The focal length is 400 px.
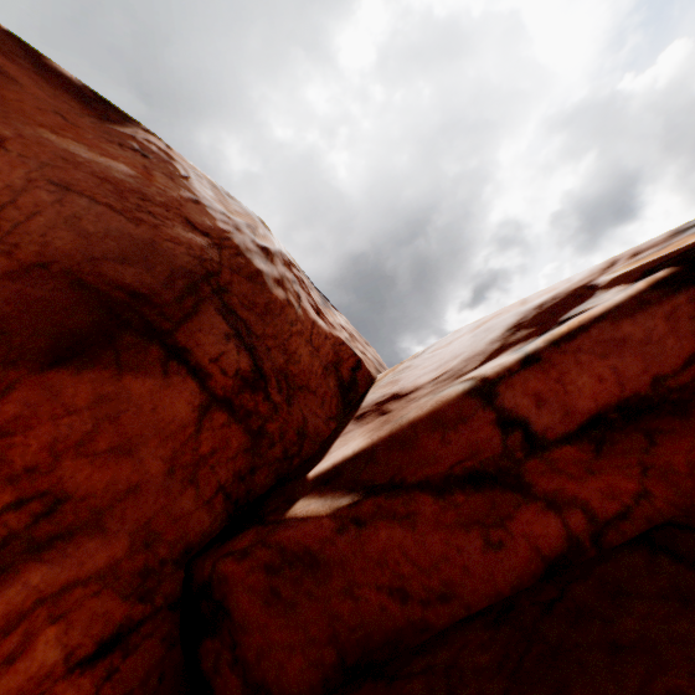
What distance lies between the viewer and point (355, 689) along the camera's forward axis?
3.39 metres

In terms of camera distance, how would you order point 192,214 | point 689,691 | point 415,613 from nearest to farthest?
point 689,691 → point 415,613 → point 192,214

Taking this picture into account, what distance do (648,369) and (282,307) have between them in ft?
17.8

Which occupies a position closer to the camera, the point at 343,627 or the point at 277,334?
the point at 343,627

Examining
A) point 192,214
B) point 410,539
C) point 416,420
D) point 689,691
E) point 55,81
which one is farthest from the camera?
point 55,81

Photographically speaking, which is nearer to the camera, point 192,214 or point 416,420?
point 416,420

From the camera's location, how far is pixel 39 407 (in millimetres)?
3996

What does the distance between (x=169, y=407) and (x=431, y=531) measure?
339 cm

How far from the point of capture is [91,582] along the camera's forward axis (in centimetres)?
403

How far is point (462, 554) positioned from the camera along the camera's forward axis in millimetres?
3837

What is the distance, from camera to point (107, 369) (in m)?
4.48

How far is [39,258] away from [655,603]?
6.78 metres

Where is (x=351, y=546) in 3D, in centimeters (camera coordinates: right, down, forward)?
(5, 211, 410)

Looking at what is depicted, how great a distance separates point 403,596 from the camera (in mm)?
3767

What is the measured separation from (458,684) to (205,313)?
16.1 feet

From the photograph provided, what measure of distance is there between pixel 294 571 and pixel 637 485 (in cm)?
351

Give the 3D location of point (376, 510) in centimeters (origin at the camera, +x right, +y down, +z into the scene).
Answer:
(32, 178, 422)

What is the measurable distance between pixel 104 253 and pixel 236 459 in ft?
10.3

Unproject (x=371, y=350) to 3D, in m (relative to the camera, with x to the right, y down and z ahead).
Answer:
(0.69, 0.11, 11.06)

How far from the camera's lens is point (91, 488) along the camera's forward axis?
13.7 feet

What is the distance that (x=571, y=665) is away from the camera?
268cm

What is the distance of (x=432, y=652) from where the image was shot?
131 inches

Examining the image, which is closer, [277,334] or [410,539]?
[410,539]
